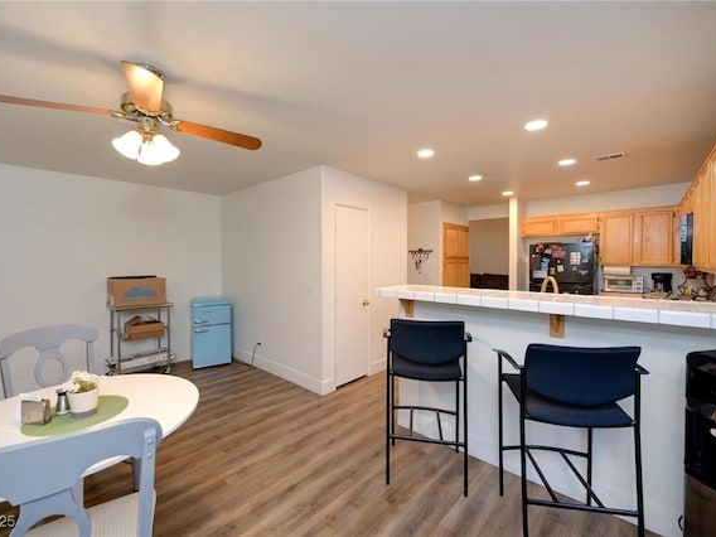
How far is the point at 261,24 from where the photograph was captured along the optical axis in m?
1.40

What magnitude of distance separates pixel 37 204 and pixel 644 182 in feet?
24.3

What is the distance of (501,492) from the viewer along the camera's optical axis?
6.72 ft

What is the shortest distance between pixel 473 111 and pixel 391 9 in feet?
3.77

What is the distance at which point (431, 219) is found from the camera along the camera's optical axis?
5.79m

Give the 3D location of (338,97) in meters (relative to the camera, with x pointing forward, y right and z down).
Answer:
(2.04, -0.13, -1.08)

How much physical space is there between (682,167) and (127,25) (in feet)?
16.8

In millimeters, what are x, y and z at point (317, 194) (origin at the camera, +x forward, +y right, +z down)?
(3518, -453, -808)

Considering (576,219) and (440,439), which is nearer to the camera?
(440,439)

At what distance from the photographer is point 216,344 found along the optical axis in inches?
176

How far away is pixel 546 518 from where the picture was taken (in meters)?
1.87

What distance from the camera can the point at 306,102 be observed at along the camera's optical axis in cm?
209

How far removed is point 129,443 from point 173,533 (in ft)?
4.14

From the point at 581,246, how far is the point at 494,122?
3.33 metres

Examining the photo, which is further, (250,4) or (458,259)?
(458,259)

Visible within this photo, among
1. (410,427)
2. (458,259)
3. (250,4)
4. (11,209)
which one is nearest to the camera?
(250,4)

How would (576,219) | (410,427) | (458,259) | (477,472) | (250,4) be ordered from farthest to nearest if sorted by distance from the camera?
(458,259) > (576,219) > (410,427) > (477,472) > (250,4)

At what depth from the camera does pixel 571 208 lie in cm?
531

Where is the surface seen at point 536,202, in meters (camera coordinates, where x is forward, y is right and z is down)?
(5.67, 3.06, -1.14)

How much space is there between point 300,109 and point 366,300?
2.44 meters

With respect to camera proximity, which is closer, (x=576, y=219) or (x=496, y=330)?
(x=496, y=330)

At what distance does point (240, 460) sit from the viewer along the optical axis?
93.0 inches

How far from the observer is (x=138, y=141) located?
70.7 inches
